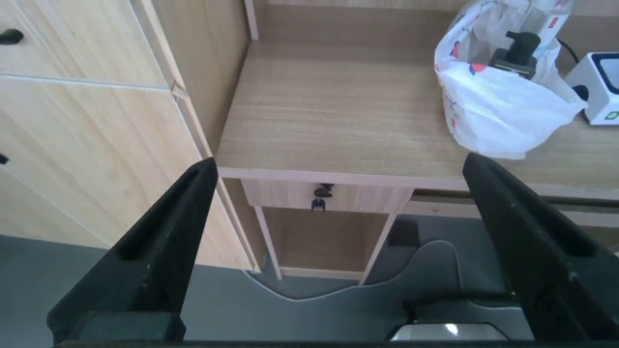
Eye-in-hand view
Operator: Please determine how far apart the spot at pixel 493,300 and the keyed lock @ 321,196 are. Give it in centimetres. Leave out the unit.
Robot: 87.7
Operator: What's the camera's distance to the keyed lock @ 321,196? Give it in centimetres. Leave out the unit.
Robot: 53.0
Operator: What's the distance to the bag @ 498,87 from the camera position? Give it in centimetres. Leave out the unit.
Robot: 43.0
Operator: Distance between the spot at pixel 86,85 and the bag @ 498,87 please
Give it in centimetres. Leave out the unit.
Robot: 55.6
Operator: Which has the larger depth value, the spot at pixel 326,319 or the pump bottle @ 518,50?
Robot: spot at pixel 326,319
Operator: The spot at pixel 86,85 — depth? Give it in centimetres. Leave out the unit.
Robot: 43.6
